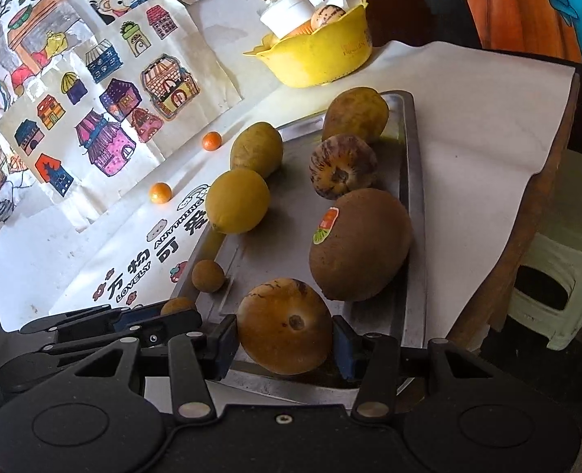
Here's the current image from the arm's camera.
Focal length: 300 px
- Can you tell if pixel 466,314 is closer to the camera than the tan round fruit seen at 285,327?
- No.
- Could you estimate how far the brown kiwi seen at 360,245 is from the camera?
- ~5.6 inches.
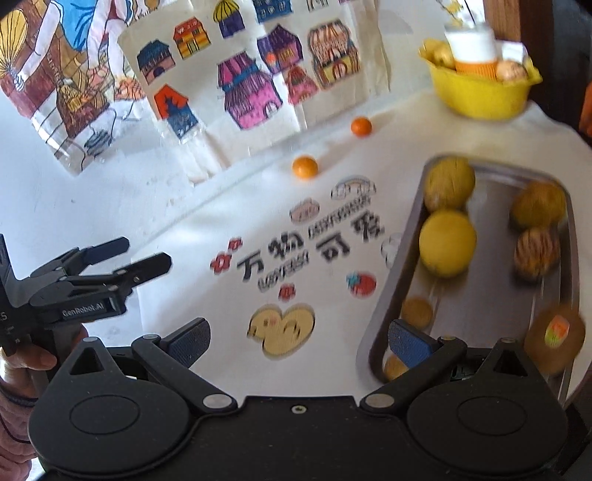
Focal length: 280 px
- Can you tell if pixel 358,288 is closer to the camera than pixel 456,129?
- Yes.
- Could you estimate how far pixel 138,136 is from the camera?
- ~12.2 inches.
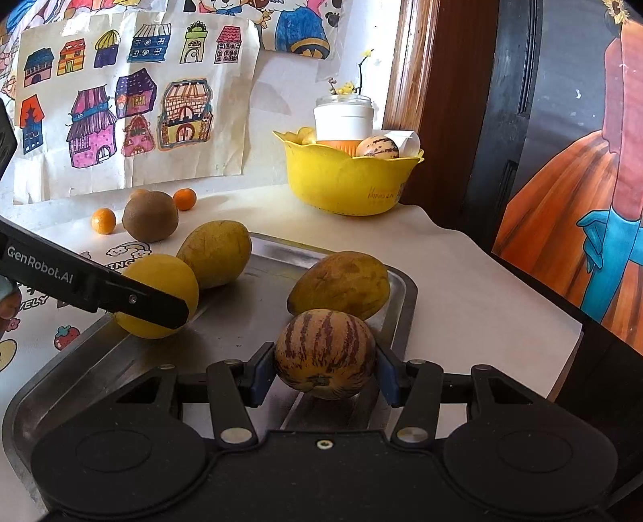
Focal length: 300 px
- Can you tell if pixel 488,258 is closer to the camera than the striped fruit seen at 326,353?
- No.
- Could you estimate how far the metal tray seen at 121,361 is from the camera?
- ~6.5 inches.
